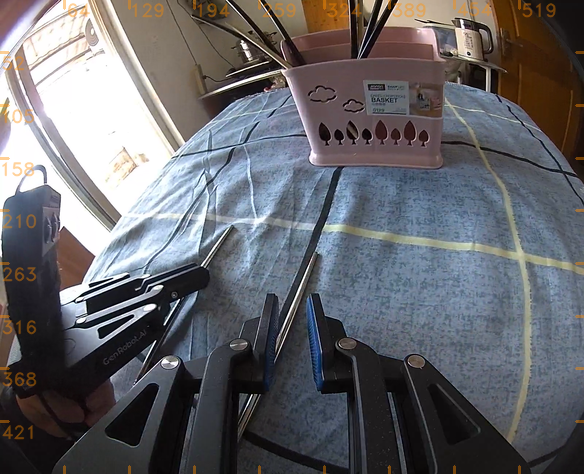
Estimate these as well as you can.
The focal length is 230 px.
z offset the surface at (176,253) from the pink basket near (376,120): 4 cm
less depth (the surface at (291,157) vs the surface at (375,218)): the surface at (375,218)
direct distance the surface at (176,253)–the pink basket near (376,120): 23 cm
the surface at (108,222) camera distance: 94 cm
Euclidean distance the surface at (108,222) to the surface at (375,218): 133 cm
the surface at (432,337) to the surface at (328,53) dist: 25 cm
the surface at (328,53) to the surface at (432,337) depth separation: 6 cm
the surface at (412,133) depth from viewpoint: 17 cm
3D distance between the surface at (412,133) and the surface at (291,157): 14 cm
